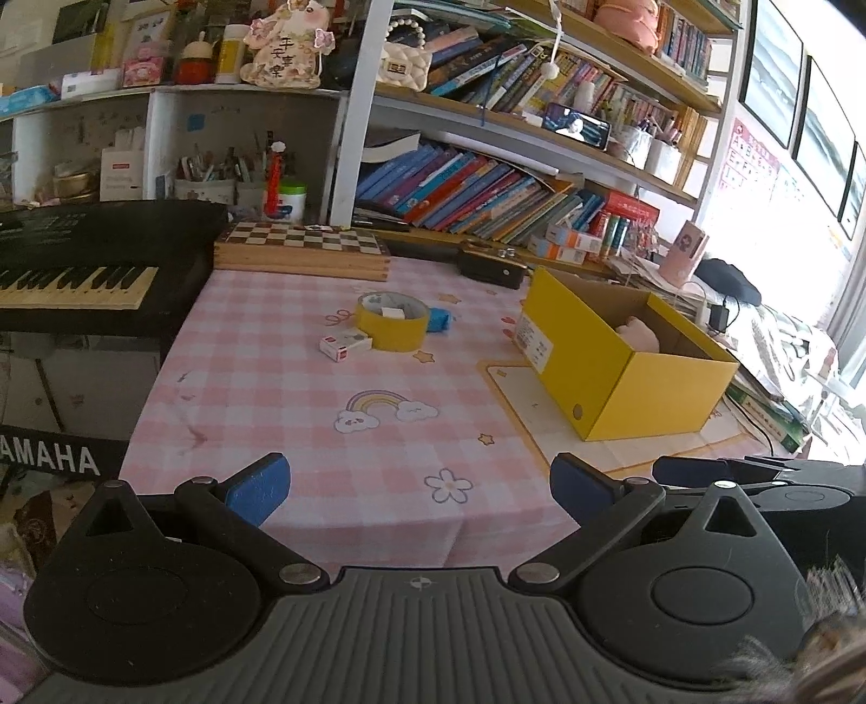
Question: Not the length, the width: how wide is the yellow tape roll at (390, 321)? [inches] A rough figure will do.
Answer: 4 in

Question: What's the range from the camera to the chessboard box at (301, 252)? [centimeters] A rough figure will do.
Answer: 59 cm

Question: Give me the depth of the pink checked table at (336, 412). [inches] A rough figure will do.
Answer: 14 in

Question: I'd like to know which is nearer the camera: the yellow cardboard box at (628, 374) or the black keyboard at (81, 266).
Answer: the yellow cardboard box

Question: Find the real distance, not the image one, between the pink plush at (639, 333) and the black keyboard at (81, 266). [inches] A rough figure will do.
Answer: 34 in

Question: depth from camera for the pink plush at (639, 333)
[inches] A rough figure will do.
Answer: 21 in

